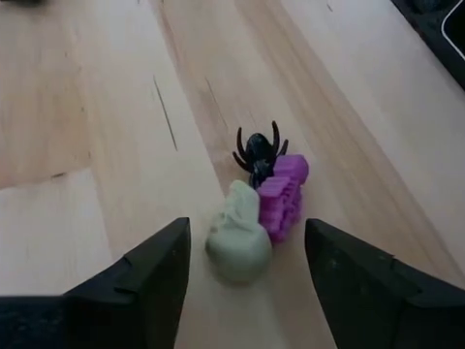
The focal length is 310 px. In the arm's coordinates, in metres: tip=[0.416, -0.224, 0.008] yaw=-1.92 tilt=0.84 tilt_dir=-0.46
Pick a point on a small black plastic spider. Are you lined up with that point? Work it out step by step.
Small black plastic spider: pixel (260, 155)
Where the gripper would land if it went straight down: (249, 232)
Error right in the picture: about 0.005 m
Error up in the picture: about 0.032 m
Picture right, in the arm's axes = (cos(yaw), sin(yaw)) = (cos(-1.92), sin(-1.92)) = (-0.342, -0.940)
Picture up, in the arm's axes = (-sin(yaw), cos(yaw)) = (0.940, -0.342)
Move = error right * picture right + error up * picture up = 0.005 * (-0.342, -0.940) + 0.032 * (0.940, -0.342) = (0.028, -0.016) m
New position = tip + move = (0.416, -0.224) + (0.028, -0.016) = (0.444, -0.240) m
Length of the move = sqrt(0.028^2 + (-0.016)^2) = 0.032 m
Lined up (within 0.02 m)? 0.032 >= 0.02, so no
